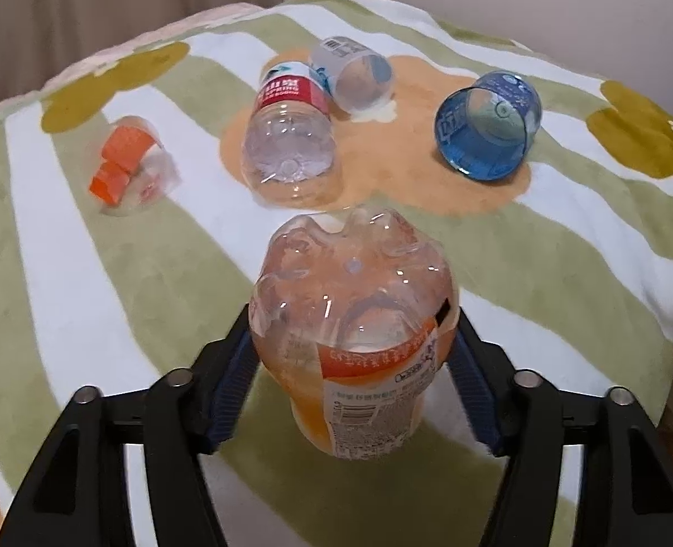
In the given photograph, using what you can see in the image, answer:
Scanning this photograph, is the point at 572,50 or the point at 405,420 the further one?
the point at 572,50

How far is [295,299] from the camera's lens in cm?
8.2

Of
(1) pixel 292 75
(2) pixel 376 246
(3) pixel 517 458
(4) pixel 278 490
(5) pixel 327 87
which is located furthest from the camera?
(5) pixel 327 87

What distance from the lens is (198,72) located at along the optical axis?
311 mm

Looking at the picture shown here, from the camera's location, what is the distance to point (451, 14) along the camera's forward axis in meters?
0.545

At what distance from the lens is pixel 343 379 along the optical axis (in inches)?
3.05

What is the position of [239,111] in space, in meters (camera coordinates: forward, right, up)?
(0.275, -0.089, 0.142)

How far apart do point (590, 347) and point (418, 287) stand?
0.130 m

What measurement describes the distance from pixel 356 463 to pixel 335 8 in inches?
21.54

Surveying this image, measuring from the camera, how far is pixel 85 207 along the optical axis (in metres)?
0.220

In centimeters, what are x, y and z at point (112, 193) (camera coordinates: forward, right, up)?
(22.1, -17.5, 5.5)

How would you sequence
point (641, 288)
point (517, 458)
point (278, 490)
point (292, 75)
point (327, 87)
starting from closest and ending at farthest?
1. point (517, 458)
2. point (278, 490)
3. point (641, 288)
4. point (292, 75)
5. point (327, 87)

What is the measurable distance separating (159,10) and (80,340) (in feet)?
3.045

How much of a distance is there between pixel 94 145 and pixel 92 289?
7.23 inches

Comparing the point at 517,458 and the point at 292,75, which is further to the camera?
the point at 292,75

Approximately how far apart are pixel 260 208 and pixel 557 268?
0.181 m

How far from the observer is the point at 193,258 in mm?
189

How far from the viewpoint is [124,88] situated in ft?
1.025

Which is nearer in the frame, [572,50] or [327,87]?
[327,87]

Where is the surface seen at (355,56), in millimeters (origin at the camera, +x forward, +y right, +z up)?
(229, 14, 168)

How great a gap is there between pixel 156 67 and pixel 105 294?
31.7 cm

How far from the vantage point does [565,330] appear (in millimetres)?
146

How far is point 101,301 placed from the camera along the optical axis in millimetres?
172
